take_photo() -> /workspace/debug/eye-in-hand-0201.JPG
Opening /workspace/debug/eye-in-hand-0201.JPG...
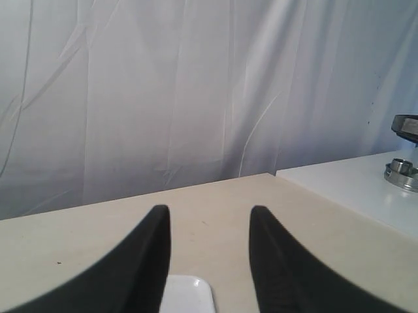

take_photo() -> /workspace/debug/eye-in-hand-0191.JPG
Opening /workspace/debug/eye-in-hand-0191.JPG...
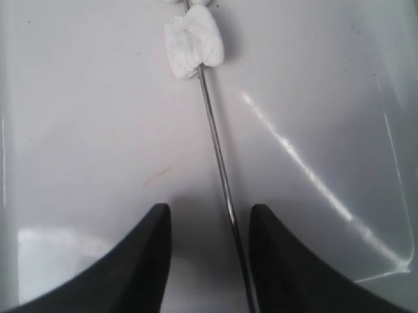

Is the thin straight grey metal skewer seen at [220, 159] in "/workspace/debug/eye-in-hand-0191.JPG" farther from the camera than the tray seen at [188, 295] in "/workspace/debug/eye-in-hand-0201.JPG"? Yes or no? No
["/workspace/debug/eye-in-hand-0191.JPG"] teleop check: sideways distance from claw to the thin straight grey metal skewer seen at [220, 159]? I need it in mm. Right 3 millimeters
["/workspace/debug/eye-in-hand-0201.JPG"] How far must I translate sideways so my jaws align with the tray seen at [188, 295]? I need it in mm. Left 27 millimeters
